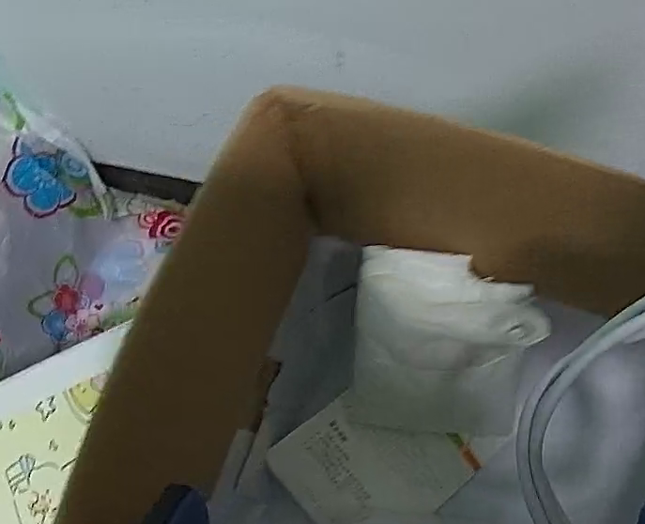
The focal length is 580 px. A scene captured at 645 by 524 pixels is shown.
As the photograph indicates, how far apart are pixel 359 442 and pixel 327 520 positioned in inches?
1.58

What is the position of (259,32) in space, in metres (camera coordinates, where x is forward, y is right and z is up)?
(0.293, -0.037, 0.124)

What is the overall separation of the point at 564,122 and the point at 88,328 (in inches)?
14.75

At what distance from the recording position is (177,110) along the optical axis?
15.73 inches

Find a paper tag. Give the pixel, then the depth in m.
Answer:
(376,465), 0.247 m

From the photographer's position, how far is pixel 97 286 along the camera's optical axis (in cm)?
44.9

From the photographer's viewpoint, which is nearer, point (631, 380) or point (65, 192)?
point (631, 380)

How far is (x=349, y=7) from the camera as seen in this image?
0.252 metres

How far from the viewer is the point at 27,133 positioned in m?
0.484

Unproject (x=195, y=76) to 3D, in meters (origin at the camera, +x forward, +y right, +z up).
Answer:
(0.352, -0.084, 0.119)

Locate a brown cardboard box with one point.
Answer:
(244, 278)

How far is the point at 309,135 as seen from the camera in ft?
0.593

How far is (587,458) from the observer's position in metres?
0.225

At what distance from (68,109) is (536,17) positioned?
39.3cm

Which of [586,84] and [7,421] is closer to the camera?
[586,84]

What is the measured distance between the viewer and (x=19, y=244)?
451mm

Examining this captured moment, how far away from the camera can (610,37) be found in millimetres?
200

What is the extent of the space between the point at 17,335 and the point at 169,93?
0.230 metres
